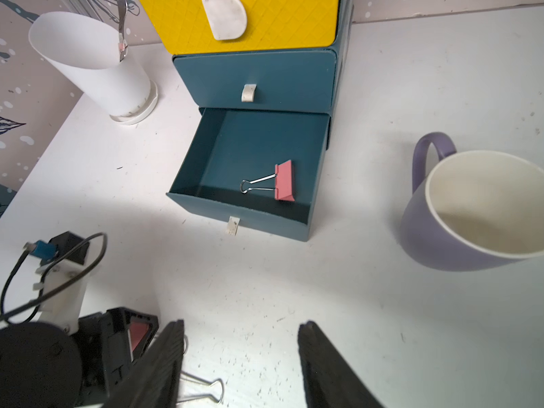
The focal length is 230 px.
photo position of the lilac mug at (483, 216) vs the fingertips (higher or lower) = higher
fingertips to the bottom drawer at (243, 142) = 0 inches to the right; 0 inches up; 13 inches forward
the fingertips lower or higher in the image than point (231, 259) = lower
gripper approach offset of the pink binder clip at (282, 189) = 9 inches
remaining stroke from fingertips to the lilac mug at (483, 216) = 5 inches
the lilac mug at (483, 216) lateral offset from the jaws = 9 inches to the right
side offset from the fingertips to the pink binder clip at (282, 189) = 2 inches to the right
